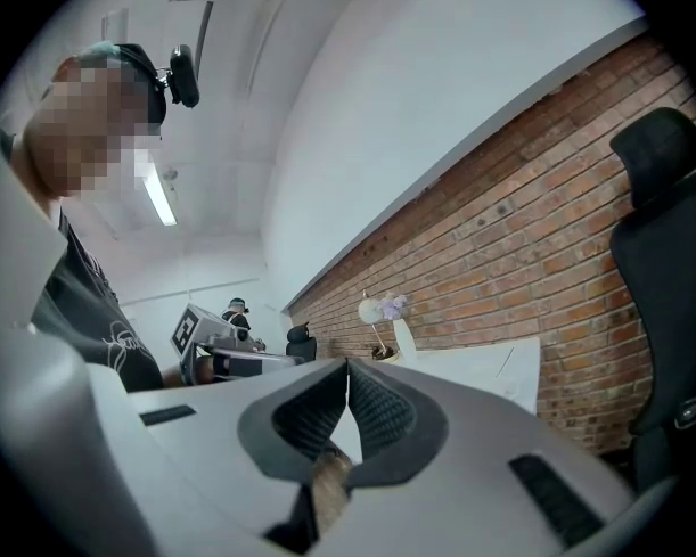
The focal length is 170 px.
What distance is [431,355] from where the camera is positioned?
2.398 ft

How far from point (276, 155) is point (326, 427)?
2.60m

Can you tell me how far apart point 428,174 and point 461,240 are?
285 mm

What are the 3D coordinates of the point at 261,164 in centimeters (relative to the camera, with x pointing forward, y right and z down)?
(189.4, -115.7, -151.8)

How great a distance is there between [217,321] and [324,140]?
4.135 ft

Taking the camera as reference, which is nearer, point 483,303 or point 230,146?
point 483,303

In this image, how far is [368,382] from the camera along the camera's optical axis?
8.1 cm

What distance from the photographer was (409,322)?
886 mm

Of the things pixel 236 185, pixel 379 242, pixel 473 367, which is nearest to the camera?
pixel 473 367

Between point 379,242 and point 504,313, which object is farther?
point 379,242

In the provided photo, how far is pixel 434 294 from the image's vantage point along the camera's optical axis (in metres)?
0.74

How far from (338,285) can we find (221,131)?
210.8 cm

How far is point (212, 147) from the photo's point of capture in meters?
1.37

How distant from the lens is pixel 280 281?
2410 mm

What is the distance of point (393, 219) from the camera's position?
853 mm

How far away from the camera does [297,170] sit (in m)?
1.36

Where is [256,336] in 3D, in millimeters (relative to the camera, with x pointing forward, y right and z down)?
(2680, -1559, 1005)

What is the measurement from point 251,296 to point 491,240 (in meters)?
3.29

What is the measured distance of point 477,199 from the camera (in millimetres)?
514

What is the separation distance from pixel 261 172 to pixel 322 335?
7.604 feet

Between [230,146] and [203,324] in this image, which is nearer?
[203,324]

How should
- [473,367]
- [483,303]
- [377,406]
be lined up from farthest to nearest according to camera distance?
[483,303] → [473,367] → [377,406]

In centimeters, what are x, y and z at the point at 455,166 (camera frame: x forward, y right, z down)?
(54.4, 42.6, -44.0)
